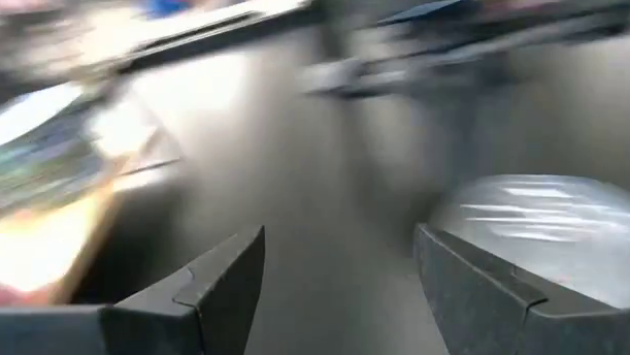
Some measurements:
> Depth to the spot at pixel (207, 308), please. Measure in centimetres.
About 6.1 centimetres.
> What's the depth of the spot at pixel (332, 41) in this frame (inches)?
Looks like 17.7 inches.
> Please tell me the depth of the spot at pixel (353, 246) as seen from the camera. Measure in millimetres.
It's roughly 223 millimetres from the lens.
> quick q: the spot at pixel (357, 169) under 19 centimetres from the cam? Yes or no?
No.
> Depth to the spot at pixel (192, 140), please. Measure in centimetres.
Roughly 37.7 centimetres.
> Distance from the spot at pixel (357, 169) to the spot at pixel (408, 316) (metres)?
I'd say 0.123 metres.
